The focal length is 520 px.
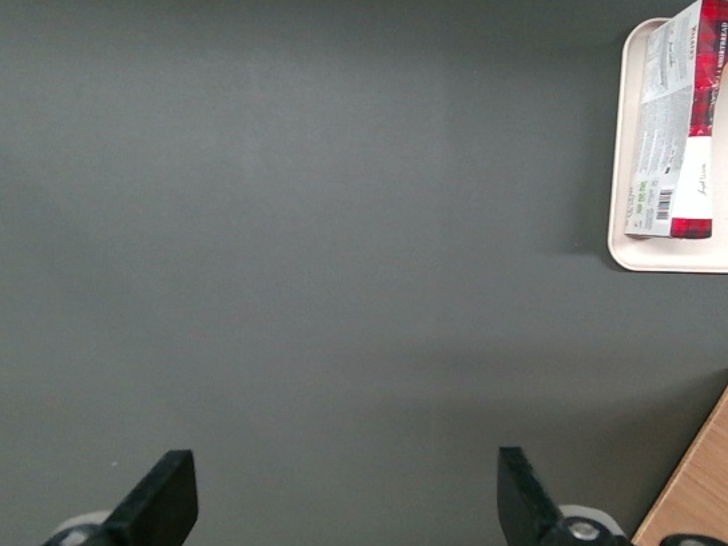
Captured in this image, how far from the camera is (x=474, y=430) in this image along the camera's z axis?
0.598 metres

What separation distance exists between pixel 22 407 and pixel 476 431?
53.5 centimetres

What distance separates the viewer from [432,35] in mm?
551

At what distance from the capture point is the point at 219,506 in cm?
62.0

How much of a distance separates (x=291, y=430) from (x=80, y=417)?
250mm

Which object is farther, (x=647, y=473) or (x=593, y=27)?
(x=647, y=473)

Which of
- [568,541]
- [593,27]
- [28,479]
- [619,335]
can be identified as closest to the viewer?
[568,541]

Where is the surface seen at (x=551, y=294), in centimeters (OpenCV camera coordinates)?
(21.1, 2.4, 57.7)

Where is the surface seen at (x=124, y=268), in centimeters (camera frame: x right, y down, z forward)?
(-26.9, -0.4, 59.2)

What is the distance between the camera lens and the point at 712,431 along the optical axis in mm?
562

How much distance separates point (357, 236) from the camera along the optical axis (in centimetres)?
57.8

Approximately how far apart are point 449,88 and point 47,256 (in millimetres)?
485

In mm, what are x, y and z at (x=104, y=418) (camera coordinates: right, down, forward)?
(-305, 172, 613)

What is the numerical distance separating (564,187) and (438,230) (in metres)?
0.145

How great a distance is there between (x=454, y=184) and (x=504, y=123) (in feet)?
0.275

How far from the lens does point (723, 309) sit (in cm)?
57.1

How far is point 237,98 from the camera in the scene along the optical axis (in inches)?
22.29

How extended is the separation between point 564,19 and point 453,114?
151mm

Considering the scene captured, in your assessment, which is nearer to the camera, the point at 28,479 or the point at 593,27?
the point at 593,27

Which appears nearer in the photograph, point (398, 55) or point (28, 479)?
point (398, 55)

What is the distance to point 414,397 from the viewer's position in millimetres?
596

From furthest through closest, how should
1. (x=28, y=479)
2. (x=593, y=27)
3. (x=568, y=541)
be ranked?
(x=28, y=479), (x=593, y=27), (x=568, y=541)

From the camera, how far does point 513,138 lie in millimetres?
560
